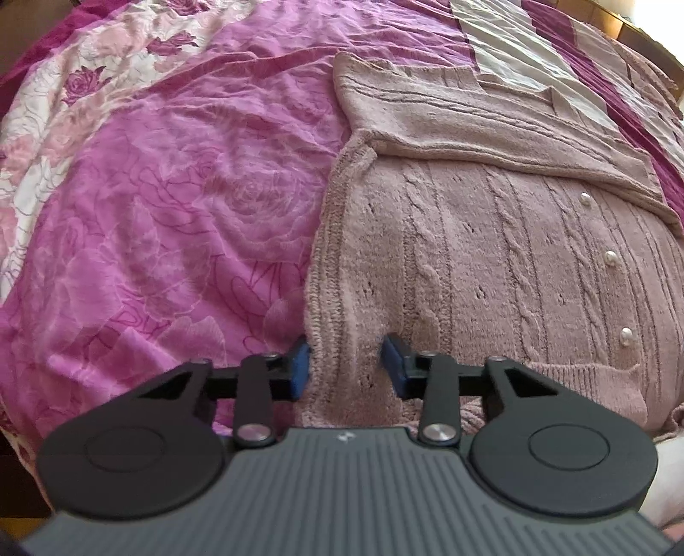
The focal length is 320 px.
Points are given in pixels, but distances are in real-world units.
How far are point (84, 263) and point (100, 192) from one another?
7.4 cm

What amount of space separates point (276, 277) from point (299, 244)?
0.083 feet

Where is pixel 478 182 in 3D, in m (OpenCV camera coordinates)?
(0.106, -0.064, 0.236)

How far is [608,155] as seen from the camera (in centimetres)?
29.6

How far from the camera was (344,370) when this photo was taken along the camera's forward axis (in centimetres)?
14.1

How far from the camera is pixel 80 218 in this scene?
172 mm

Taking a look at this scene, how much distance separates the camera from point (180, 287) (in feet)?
0.561

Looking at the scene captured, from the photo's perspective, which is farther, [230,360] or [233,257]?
[233,257]

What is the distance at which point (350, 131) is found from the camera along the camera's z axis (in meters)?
0.252

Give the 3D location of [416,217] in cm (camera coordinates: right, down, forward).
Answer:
(4.6, -3.0, 20.5)

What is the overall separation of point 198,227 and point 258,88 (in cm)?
20.5

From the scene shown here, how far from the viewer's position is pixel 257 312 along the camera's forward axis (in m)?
0.168

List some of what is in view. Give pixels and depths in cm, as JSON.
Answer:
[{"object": "bedspread", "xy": [171, 214], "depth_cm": 19.8}]

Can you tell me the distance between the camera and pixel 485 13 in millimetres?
587

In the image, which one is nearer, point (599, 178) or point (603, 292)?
point (603, 292)

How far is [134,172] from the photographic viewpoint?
0.212m

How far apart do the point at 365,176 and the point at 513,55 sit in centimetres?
52.1

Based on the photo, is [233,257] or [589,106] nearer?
[233,257]
